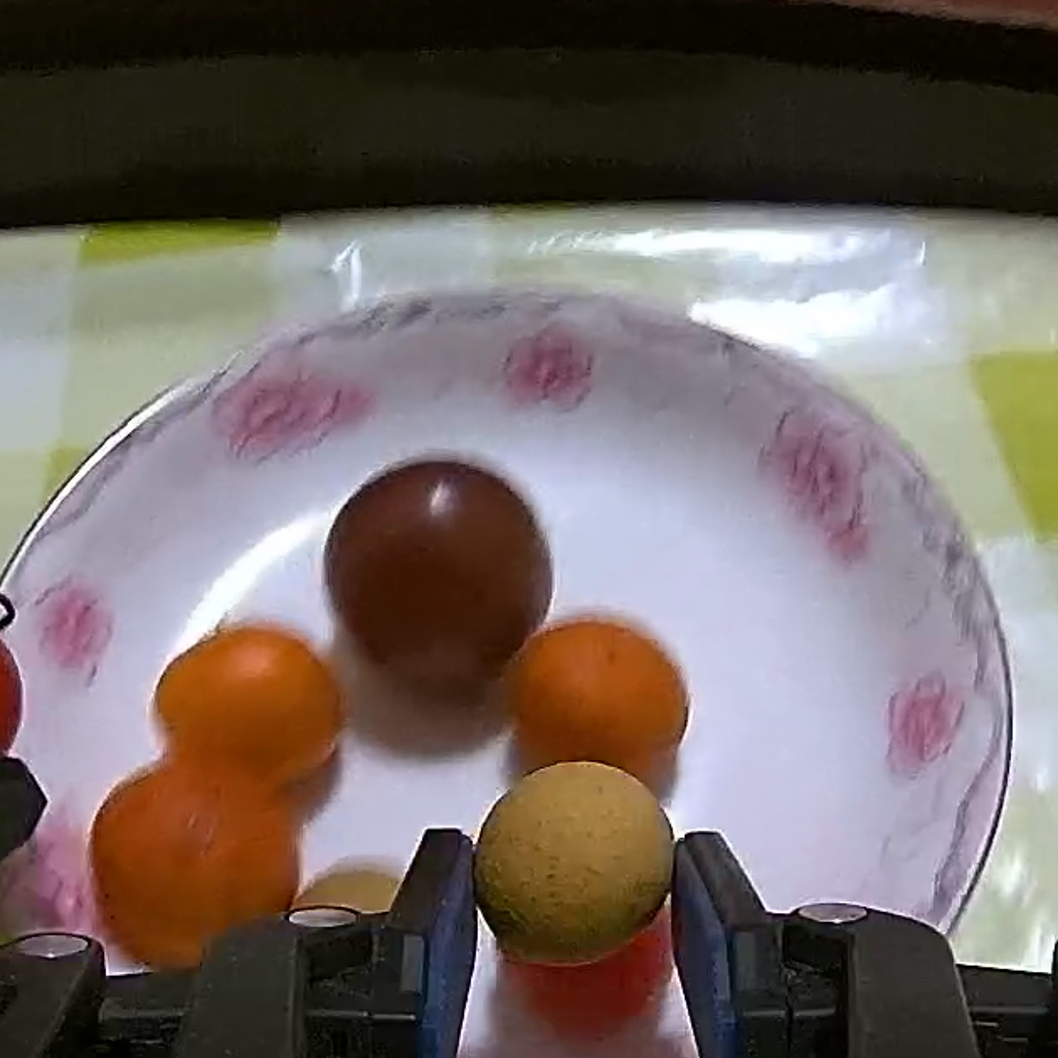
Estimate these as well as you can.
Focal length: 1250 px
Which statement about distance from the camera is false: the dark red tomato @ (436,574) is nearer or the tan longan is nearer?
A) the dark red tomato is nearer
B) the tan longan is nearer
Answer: A
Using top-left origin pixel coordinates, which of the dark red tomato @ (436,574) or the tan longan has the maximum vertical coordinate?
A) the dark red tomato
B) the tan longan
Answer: B
